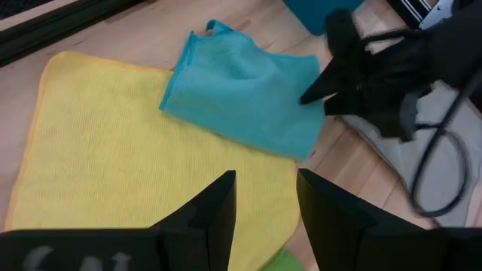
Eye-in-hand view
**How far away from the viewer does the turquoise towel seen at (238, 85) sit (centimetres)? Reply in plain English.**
The estimated depth of the turquoise towel seen at (238, 85) from the camera is 29.6 centimetres.

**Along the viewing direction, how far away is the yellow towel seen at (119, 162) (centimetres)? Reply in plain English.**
The depth at the yellow towel seen at (119, 162) is 26.2 centimetres.

